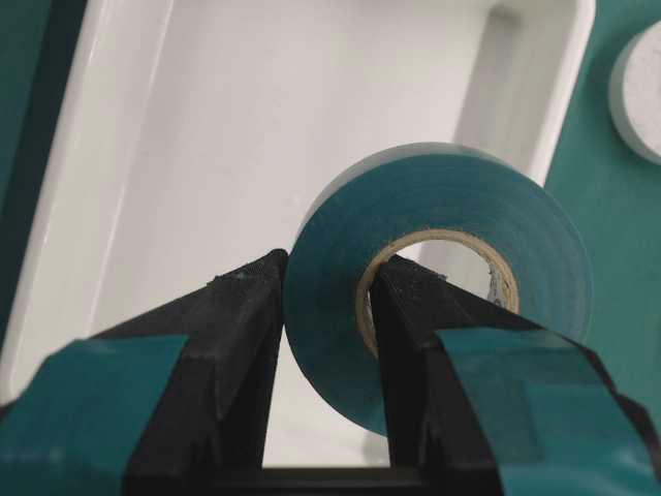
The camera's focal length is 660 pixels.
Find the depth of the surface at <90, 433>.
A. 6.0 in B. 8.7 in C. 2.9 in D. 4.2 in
C.
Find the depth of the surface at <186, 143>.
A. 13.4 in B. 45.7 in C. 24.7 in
A.
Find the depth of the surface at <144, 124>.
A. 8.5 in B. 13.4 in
B.
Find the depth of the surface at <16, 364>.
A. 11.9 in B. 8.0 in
A.
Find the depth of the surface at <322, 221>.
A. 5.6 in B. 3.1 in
A.
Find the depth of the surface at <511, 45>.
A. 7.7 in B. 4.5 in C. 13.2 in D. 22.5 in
C.
